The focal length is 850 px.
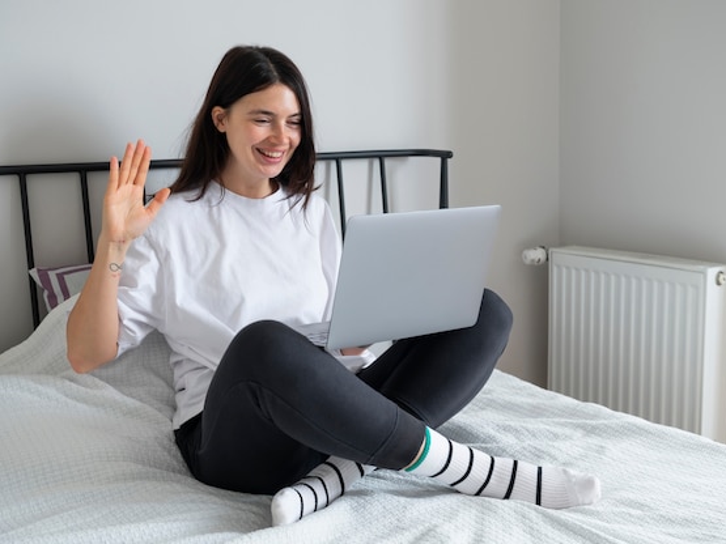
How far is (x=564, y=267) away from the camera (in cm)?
227

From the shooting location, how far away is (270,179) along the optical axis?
1.60 m

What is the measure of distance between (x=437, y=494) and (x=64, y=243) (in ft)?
3.16

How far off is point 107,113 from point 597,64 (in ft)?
4.22

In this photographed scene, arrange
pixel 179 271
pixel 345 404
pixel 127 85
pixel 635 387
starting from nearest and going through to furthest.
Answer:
pixel 345 404 → pixel 179 271 → pixel 127 85 → pixel 635 387

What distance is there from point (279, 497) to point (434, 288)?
1.23ft

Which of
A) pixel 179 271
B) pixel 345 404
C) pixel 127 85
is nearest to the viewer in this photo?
pixel 345 404

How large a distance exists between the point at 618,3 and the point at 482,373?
4.13 ft

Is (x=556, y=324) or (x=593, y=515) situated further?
(x=556, y=324)

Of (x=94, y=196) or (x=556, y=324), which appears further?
(x=556, y=324)

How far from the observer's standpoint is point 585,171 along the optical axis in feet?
7.70

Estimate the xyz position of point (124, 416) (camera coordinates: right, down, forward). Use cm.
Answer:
(-40, 25, 143)

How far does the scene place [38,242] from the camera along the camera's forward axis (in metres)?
1.73

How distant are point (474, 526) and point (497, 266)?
4.25 feet

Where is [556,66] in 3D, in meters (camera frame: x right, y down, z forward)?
(0.54, -0.58, 2.38)

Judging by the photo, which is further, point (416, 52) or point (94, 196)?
point (416, 52)

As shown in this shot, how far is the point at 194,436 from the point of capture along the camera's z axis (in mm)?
1351

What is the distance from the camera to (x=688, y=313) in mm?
1968

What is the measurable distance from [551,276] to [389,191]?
1.69 feet

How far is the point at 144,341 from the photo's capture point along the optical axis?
1.57 m

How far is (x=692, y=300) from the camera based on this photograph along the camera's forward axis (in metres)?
1.95

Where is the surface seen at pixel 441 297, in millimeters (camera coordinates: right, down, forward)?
(118, 38, 1280)

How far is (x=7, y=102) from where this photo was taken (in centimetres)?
165
